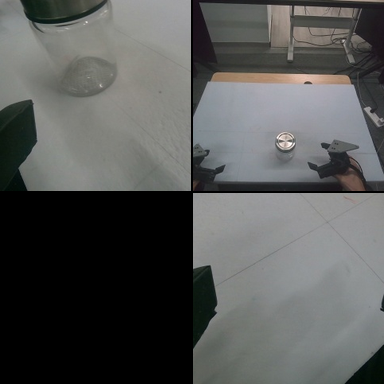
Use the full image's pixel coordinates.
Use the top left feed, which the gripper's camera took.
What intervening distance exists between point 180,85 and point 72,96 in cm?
12.1

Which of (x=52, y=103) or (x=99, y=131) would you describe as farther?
(x=52, y=103)

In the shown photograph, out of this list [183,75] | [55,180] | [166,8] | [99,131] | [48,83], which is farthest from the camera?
[166,8]

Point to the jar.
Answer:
(75, 51)

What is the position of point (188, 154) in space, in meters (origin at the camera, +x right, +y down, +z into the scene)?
(0.077, 0.049, 0.139)

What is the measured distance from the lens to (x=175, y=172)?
0.133 meters

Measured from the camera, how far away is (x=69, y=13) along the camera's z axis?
141 mm

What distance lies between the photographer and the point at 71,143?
16.5 cm

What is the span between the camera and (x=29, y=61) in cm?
25.4

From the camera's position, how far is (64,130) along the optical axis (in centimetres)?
17.4

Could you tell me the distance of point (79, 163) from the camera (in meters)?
0.151

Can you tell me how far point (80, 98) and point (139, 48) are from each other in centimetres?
10.9

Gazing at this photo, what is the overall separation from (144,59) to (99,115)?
98mm

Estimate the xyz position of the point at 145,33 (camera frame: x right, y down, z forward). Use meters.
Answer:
(0.074, -0.091, 0.252)

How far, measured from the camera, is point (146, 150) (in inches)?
5.81

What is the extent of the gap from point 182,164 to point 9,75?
0.761 feet

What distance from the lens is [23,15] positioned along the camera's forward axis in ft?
1.151

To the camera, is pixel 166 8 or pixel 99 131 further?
pixel 166 8
